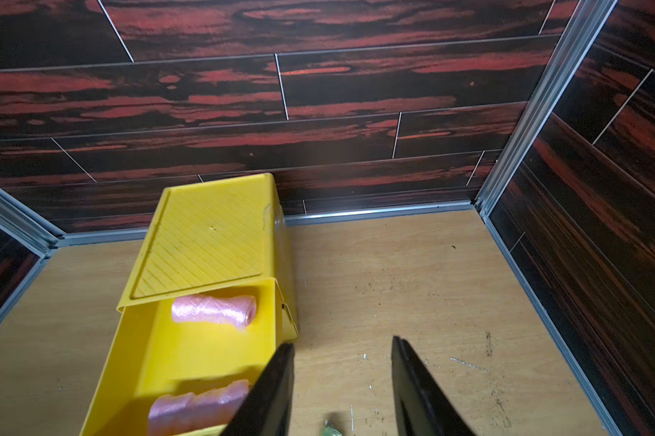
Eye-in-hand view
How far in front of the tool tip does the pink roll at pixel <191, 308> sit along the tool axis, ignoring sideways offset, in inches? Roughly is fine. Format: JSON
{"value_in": 7}
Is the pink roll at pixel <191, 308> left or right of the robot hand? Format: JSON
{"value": "left"}
